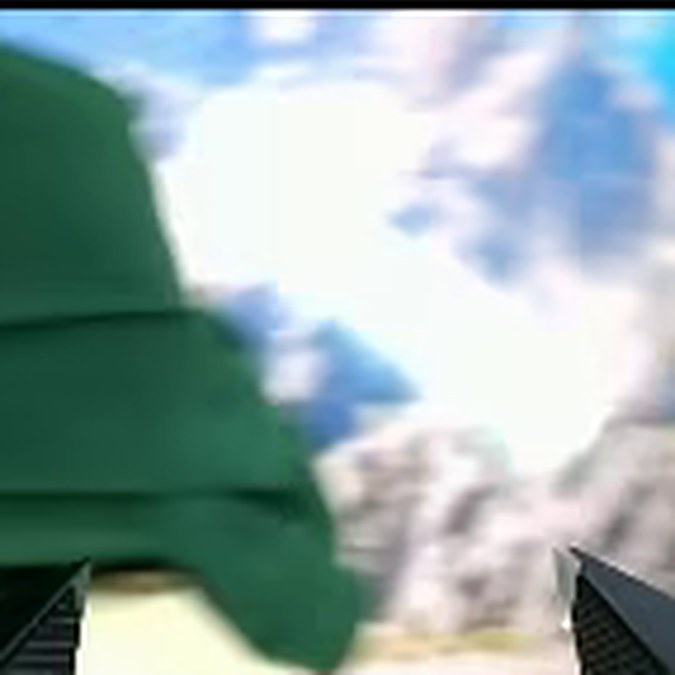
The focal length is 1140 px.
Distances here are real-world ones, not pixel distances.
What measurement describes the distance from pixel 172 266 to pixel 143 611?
4.85 inches

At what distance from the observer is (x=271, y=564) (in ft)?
1.362

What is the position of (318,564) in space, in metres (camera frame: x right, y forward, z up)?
(-0.007, 0.429, -0.087)

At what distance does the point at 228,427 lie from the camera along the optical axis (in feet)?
1.339

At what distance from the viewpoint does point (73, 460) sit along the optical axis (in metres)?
0.385

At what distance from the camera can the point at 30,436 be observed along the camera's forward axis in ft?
1.245

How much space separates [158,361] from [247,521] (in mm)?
68

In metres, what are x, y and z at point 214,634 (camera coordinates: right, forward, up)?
(-0.045, 0.410, -0.109)

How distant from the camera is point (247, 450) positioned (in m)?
0.411

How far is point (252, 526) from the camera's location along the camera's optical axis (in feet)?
1.351

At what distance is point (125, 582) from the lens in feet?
1.296

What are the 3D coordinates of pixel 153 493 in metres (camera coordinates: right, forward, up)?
(-0.065, 0.395, -0.055)

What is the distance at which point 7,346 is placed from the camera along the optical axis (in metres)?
0.377

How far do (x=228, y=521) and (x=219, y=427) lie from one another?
35 millimetres

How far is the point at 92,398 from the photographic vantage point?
1.268 feet
